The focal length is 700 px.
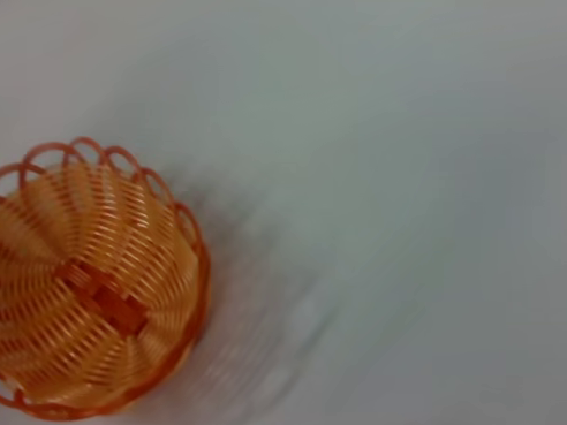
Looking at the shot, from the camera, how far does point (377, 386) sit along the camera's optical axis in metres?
0.279

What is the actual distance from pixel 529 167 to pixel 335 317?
10.8 centimetres

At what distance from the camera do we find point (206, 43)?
1.509 feet

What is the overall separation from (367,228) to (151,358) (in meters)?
0.115

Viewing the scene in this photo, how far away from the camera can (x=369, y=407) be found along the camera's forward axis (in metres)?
0.276

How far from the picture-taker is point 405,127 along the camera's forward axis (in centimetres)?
35.1

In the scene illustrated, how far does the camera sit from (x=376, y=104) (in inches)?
14.47

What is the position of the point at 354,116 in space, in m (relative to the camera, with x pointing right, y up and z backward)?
(0.038, 0.051, -0.369)

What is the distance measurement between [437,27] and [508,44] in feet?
0.144

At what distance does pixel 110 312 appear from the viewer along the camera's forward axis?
0.348 metres

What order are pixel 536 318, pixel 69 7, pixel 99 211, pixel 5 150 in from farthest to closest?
1. pixel 69 7
2. pixel 5 150
3. pixel 99 211
4. pixel 536 318

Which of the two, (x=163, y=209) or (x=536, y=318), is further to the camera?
(x=163, y=209)

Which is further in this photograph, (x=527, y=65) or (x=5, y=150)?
(x=5, y=150)

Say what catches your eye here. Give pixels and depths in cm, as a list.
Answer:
- basket [72, 296]: 36.4 cm

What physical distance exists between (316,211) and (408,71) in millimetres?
95

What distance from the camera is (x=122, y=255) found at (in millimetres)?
363

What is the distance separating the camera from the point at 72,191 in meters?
0.386

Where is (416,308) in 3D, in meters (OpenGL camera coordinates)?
(0.056, -0.040, -0.292)
